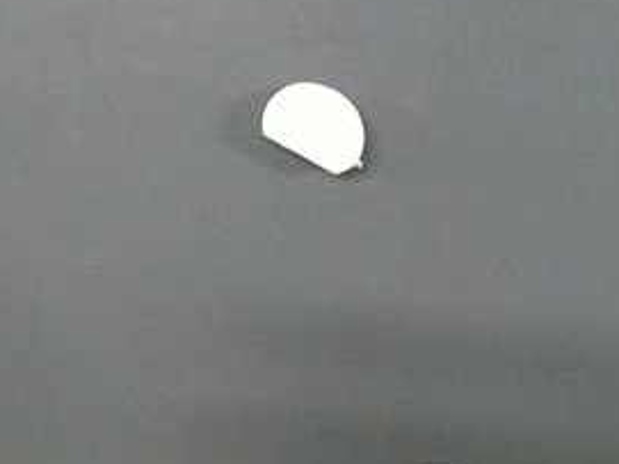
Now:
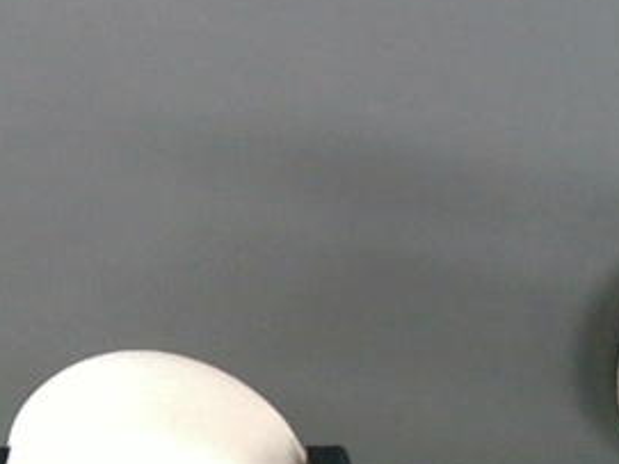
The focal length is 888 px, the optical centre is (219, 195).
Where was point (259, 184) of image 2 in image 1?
[464, 452]
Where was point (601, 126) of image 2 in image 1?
out of view
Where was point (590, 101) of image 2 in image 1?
out of view
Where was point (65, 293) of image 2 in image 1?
out of view
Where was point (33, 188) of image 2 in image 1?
out of view
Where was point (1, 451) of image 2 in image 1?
on the gripper
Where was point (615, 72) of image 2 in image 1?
out of view
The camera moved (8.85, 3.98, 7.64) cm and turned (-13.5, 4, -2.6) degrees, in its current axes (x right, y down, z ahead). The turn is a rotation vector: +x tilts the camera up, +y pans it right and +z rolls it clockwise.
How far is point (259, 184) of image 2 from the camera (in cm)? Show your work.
Match in image 1: (464, 452)
Lens distortion: small
With the camera's turn undone = (464, 452) rotated by (13.5, -4, 2.6) degrees = (383, 242)
Shift in x = 383 − 259 = 124 px
Pixels from centre = 383 − 219 = 164 px
Depth = (focal length × move right − pixels from centre × move ahead) ÷ shift = (888 × 8.85 − 164 × 7.64) ÷ 124 = (7858.8 − 1252.96) ÷ 124 = 6605.84 ÷ 124 = 53.3 cm
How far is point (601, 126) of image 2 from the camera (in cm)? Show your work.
Match in image 1: out of view, so can't triangulate
Depth ≈ 51.5 cm
